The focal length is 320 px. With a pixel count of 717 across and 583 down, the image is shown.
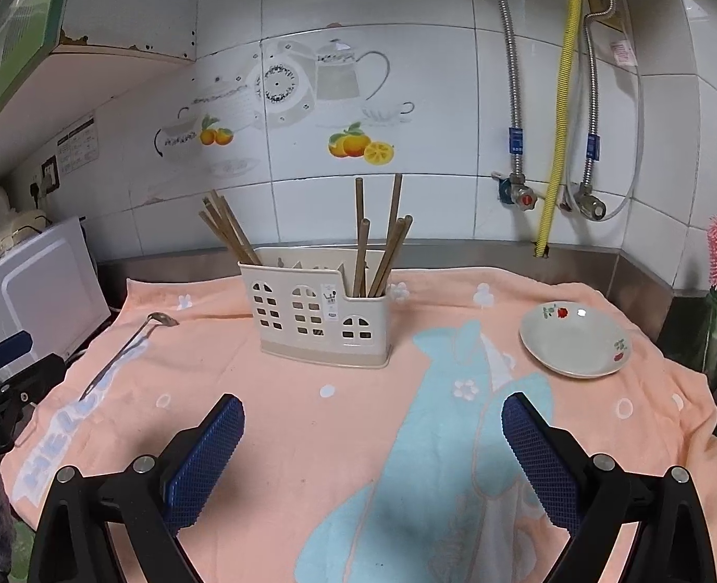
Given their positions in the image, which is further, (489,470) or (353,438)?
(353,438)

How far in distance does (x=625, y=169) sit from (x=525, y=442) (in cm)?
59.5

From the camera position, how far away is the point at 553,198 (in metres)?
0.438

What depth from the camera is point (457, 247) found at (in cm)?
49.6

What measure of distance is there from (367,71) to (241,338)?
460 mm

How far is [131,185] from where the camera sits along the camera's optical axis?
19.84 inches

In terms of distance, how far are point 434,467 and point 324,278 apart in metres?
0.237

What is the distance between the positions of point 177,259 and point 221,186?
0.168 metres

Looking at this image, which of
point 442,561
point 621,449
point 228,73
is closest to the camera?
point 442,561

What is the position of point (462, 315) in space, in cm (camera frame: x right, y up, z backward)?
(17.2, -3.9, -51.2)

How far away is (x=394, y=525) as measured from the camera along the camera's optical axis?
0.226 m

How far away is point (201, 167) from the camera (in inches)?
19.13

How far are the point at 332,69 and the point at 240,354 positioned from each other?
453 mm

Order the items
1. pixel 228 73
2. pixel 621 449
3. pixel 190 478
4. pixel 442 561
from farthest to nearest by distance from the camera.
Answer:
pixel 228 73 → pixel 621 449 → pixel 442 561 → pixel 190 478

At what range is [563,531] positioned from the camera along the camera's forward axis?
179 millimetres

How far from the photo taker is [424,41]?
36.5cm

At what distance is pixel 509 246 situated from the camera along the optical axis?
0.485 metres

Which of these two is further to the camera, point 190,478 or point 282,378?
point 282,378

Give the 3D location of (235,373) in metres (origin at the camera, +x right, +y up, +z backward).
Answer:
(-0.175, -0.113, -0.419)

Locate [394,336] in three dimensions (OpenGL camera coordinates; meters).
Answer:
(0.055, -0.068, -0.481)

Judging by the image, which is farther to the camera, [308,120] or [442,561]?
[308,120]

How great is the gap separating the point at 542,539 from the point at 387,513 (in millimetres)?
146

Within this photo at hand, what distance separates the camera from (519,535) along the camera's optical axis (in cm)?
19.2
